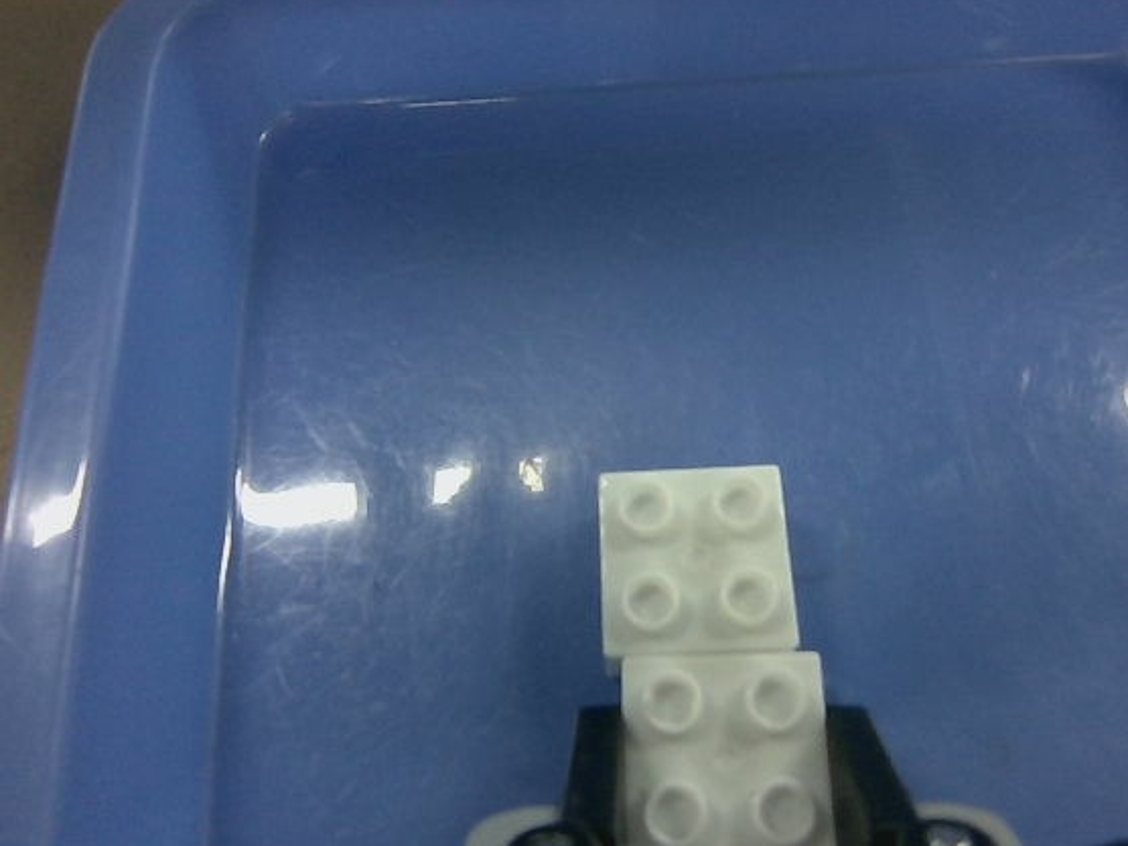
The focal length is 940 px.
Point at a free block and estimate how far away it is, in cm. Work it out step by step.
Pixel: (696, 560)
Opposite edges: (602, 567), (790, 556)
Size in pixels = sqrt((790 - 602)^2 + (567 - 556)^2) = 188 px
Physical size ≈ 3.2 cm
Distance from the camera = focal length * physical size / size in pixels = 940 * 3.2 / 188 = 16.0 cm
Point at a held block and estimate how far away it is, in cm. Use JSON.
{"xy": [721, 761], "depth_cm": 14.4}
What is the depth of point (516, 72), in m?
0.220
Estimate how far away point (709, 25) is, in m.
0.216
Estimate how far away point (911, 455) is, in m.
0.187
